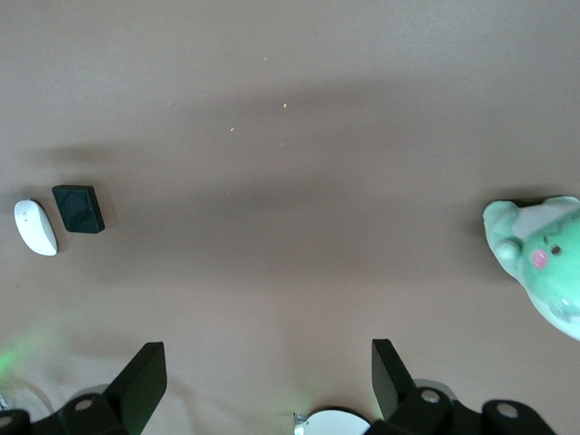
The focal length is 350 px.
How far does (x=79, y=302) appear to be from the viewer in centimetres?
71.9

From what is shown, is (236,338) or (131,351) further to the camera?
(131,351)

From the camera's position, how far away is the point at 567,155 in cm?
40.0

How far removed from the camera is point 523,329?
509 mm

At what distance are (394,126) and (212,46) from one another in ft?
0.820

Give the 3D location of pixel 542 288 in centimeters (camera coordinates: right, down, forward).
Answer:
(22.7, 6.3, 31.5)

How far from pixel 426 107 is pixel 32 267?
2.568ft

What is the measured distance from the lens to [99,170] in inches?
22.19

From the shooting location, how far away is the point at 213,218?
55.2cm

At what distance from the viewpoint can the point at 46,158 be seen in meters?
0.578

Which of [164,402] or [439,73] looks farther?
[164,402]

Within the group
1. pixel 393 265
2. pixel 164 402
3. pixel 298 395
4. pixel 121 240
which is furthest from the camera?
pixel 164 402

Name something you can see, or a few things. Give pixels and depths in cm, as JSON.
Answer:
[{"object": "mouse", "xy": [35, 227], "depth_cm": 62.9}, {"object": "phone", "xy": [78, 207], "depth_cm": 58.3}]

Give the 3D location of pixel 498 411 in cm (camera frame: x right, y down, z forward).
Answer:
(5.7, 5.3, 9.5)

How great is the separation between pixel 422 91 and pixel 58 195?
1.906 ft

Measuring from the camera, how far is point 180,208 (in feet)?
1.832

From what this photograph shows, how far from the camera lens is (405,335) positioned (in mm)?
562

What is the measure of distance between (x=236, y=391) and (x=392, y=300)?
1.314 feet
